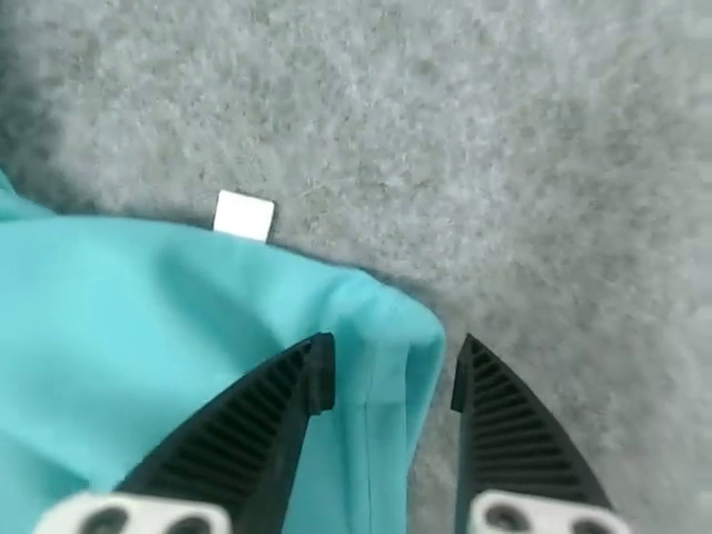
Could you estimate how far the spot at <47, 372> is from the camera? 12.0cm
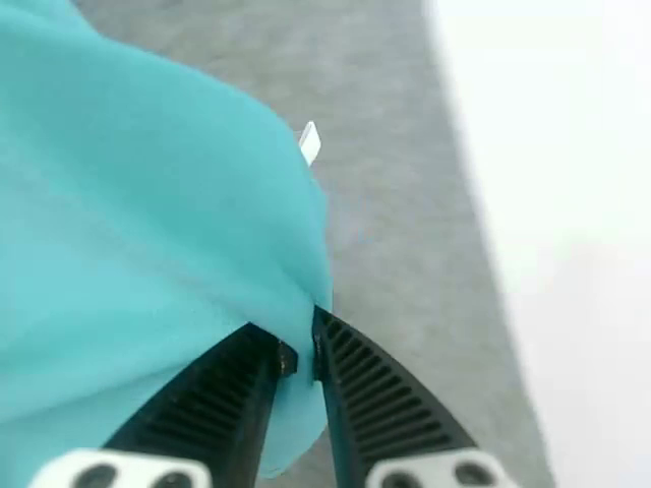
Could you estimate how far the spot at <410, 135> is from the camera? 37.2cm
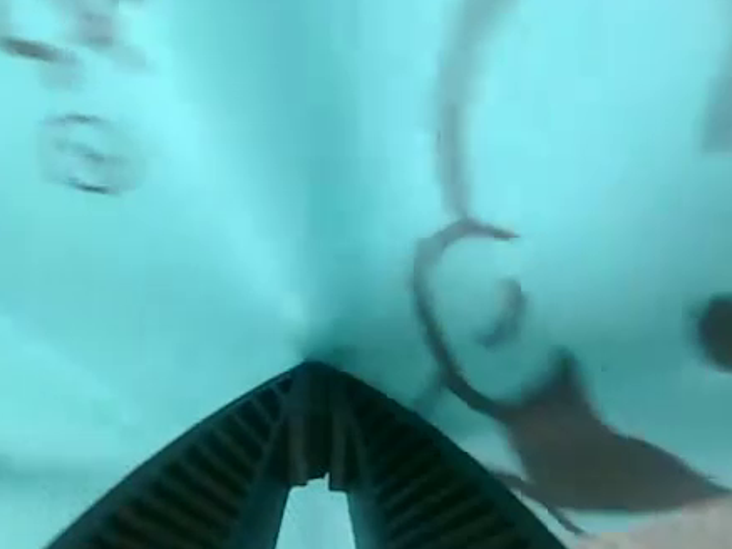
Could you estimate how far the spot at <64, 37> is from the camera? 11.2cm
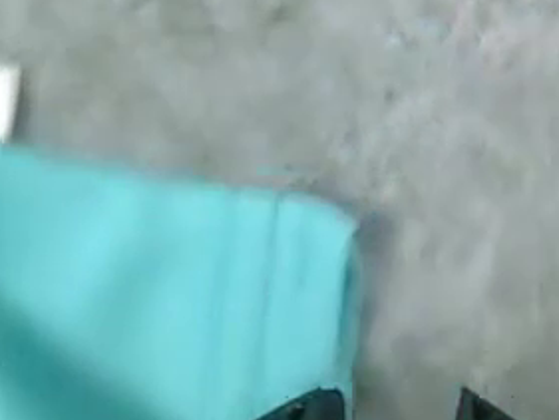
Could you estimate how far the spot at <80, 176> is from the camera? 13.9cm
